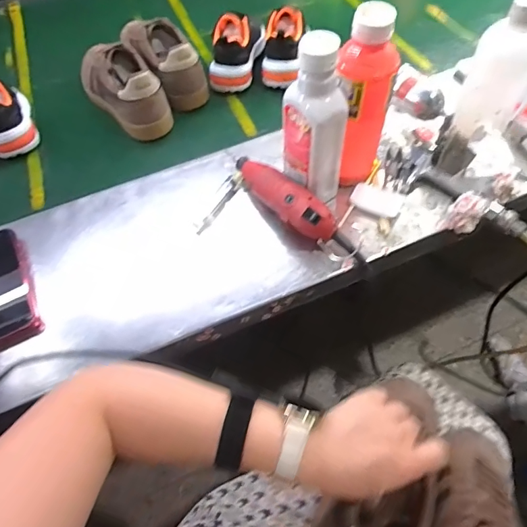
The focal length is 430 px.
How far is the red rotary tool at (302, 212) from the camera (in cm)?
53.8
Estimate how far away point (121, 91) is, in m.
0.680
